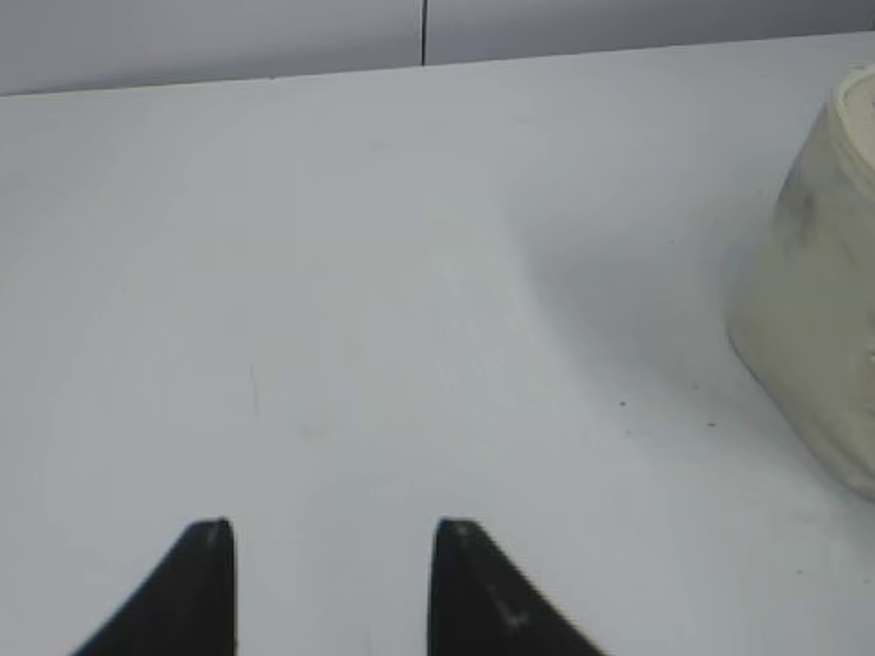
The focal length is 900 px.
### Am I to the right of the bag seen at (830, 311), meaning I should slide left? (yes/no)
no

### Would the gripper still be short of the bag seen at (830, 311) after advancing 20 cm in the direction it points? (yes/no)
yes

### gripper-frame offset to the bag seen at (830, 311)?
21.3 cm right, then 5.1 cm down, then 26.0 cm forward

